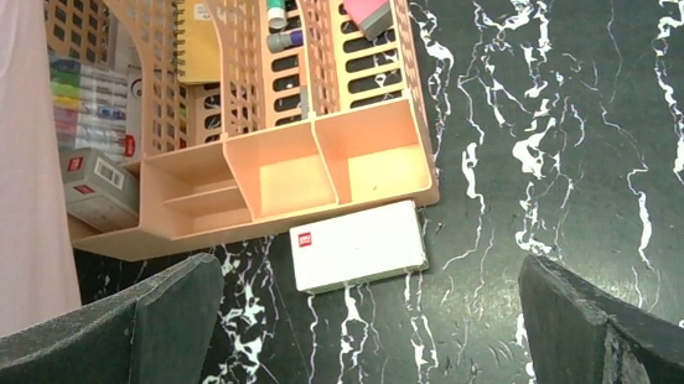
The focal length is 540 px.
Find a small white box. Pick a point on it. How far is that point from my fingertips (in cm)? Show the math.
Where the fingertips would meet: pixel (366, 266), depth ≈ 14.9 cm
Small white box: pixel (359, 247), depth ≈ 45.6 cm
Forward = object depth − fingertip depth = 45.6 − 14.9 = 30.7 cm
Right of the fingertips ≈ -2.2 cm
Down from the fingertips ≈ 2.0 cm
Straight-line distance = √(forward² + right² + down²) = √(30.7² + (-2.2)² + 2.0²) = 30.8 cm
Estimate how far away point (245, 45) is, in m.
0.540
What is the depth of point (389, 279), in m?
0.478
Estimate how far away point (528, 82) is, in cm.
50.0
